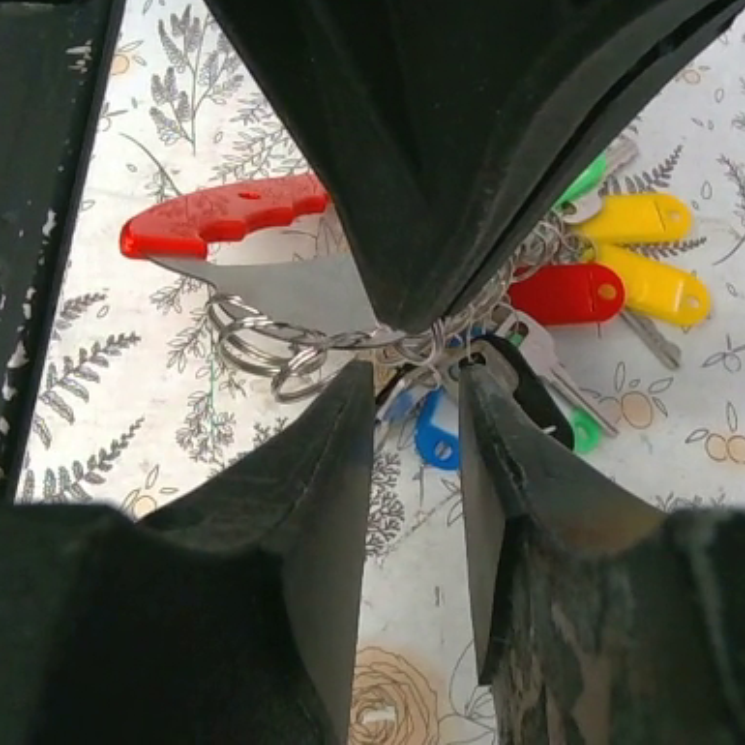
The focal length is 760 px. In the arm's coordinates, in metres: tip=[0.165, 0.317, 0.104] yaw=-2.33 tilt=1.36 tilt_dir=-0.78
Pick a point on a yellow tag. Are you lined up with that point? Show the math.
Yellow tag: pixel (633, 217)
Spot straight below the gripper: (387, 494)
Error right in the picture ≈ 0.091 m
Error up in the picture ≈ 0.103 m
Picture right, in the arm's axes = (cos(yaw), sin(yaw)) = (cos(-2.33), sin(-2.33)) = (-0.688, -0.725)
Picture up, in the arm's axes = (-sin(yaw), cos(yaw)) = (0.725, -0.688)
Move = error right · picture right + error up · picture up = 0.091 · (-0.688, -0.725) + 0.103 · (0.725, -0.688) = (0.012, -0.137) m
New position = tip + move = (0.165, 0.317) + (0.012, -0.137) = (0.177, 0.180) m
Distance to move = √(0.012² + (-0.137)²) = 0.138 m
Lined up (within 0.02 m)? 0.138 ≥ 0.02, so no
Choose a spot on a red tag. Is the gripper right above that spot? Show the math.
Red tag: pixel (564, 295)
Spot straight below the gripper: (387, 494)
Error right in the picture ≈ 0.060 m
Error up in the picture ≈ 0.068 m
Picture right, in the arm's axes = (cos(yaw), sin(yaw)) = (cos(-2.33), sin(-2.33)) = (-0.688, -0.725)
Picture up, in the arm's axes = (-sin(yaw), cos(yaw)) = (0.725, -0.688)
Move = error right · picture right + error up · picture up = 0.060 · (-0.688, -0.725) + 0.068 · (0.725, -0.688) = (0.008, -0.090) m
New position = tip + move = (0.165, 0.317) + (0.008, -0.090) = (0.173, 0.227) m
Distance to move = √(0.008² + (-0.090)²) = 0.090 m
Lined up (within 0.02 m)? 0.090 ≥ 0.02, so no
